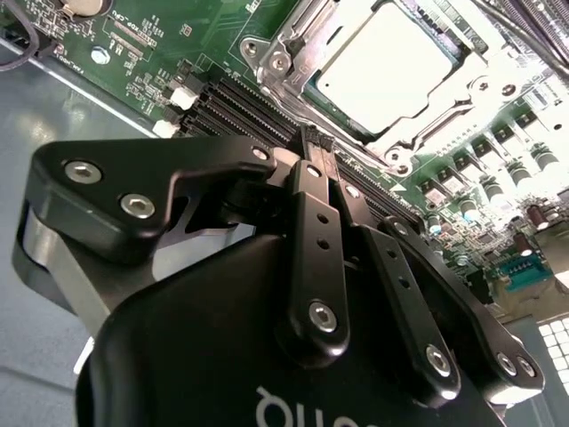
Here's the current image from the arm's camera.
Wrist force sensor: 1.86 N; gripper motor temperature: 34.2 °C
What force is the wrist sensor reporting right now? 1.86 N
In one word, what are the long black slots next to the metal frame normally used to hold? Memory
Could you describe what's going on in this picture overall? A black robotic gripper with jointed, bolted fingers is reaching over a green computer circuit board. The board has a brightly lit square processor in a metal frame, a row of long black slots beside it, and many small components. A grey metal surface is visible to the left of the board.
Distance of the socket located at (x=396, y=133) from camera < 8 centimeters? no
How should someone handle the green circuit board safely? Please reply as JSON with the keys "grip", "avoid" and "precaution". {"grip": "hold it by its edges", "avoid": "touching or pressing on the small components and contacts", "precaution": "discharge static and disconnect power first"}
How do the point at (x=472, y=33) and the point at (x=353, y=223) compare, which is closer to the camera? the point at (x=353, y=223)
